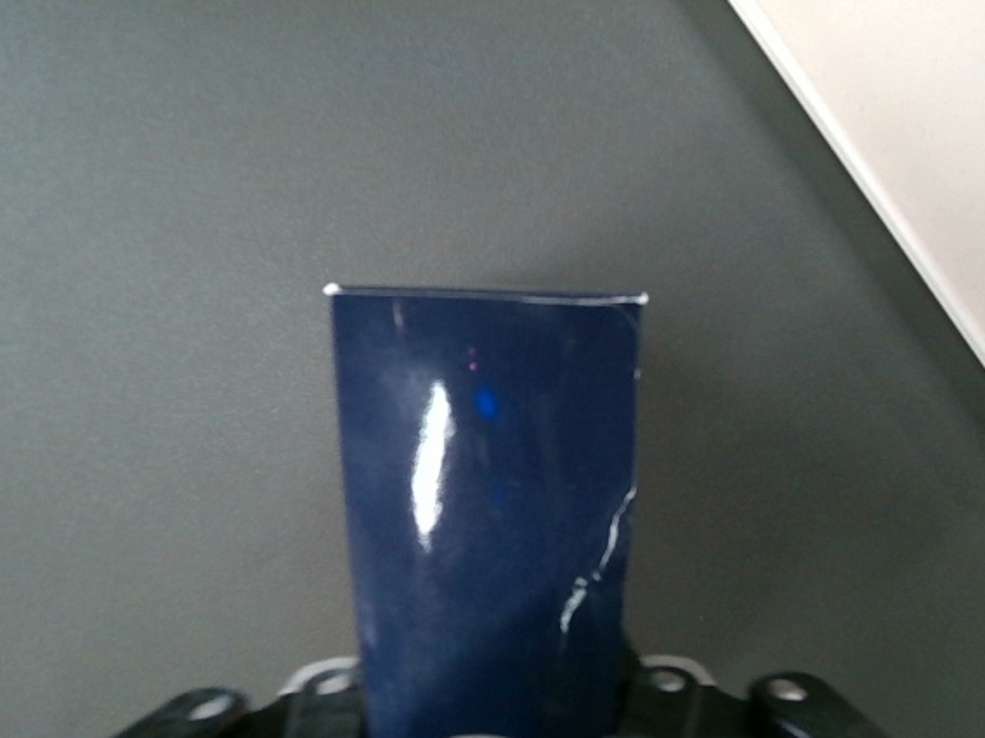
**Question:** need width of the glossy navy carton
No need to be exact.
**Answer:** 41 mm

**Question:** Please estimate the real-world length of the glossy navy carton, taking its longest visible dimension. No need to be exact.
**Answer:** 65 mm

